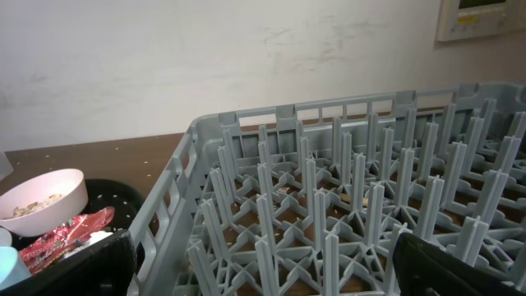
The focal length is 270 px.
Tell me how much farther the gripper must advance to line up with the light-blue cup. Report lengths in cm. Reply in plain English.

It's 8.3 cm.

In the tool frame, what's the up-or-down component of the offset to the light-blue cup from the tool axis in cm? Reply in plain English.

11.6 cm down.

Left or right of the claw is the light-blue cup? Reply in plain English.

Hmm, left.

